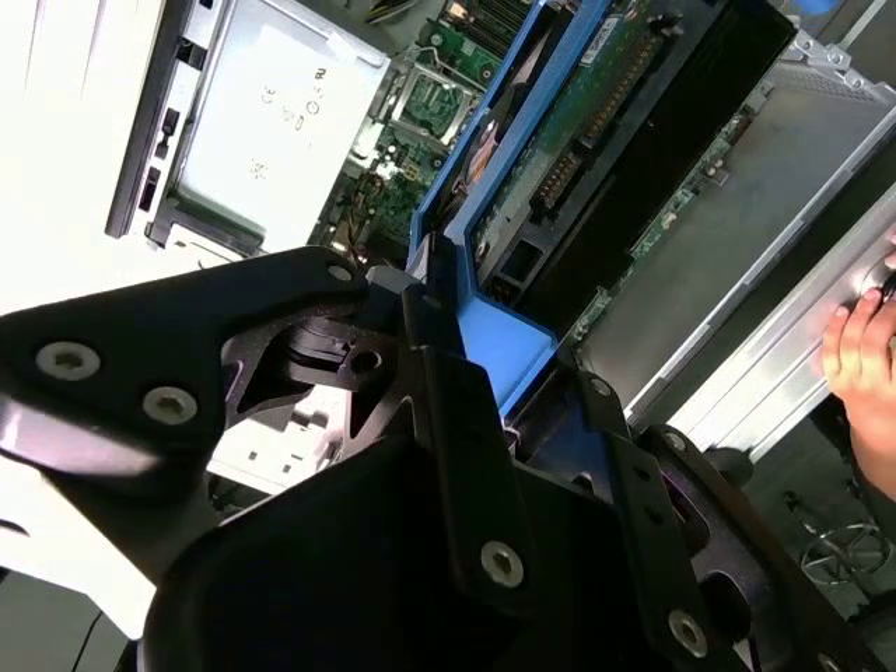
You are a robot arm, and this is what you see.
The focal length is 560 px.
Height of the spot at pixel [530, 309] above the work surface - 34 cm.
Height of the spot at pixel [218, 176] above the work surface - 16 cm.
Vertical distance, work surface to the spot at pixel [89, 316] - 40 cm.
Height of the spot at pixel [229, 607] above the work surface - 43 cm.
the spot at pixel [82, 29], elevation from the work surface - 0 cm.
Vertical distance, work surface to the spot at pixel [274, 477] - 0 cm.
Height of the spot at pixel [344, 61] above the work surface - 16 cm.
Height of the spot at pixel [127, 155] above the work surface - 17 cm.
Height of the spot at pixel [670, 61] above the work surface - 34 cm.
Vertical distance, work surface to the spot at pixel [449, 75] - 2 cm.
